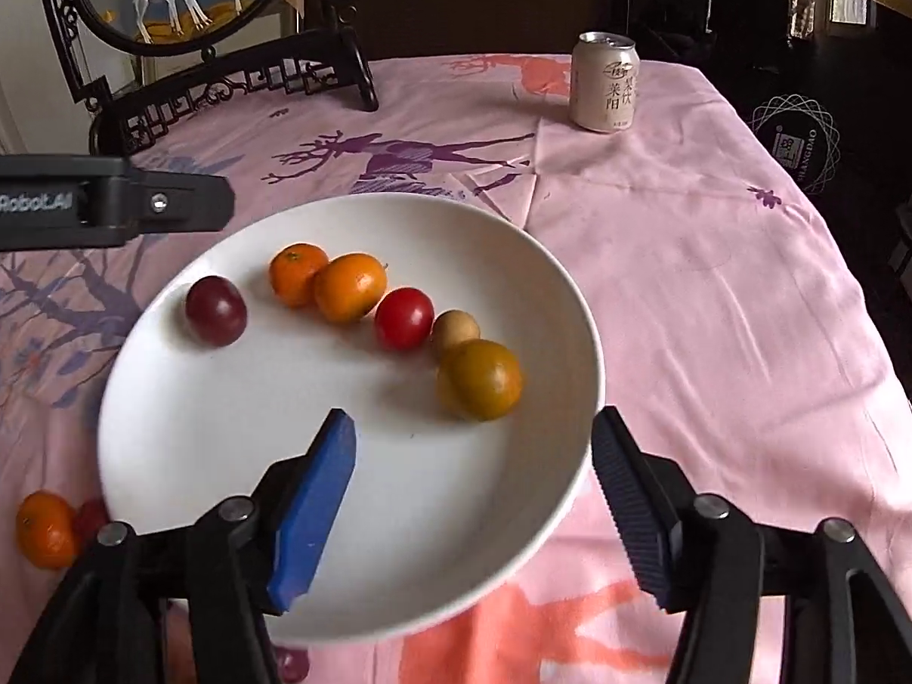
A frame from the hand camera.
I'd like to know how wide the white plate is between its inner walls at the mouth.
Roughly 24.8 cm
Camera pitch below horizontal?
Roughly 51°
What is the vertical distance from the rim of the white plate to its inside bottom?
Roughly 2.9 cm
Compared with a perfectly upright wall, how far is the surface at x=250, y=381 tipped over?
Roughly 87°
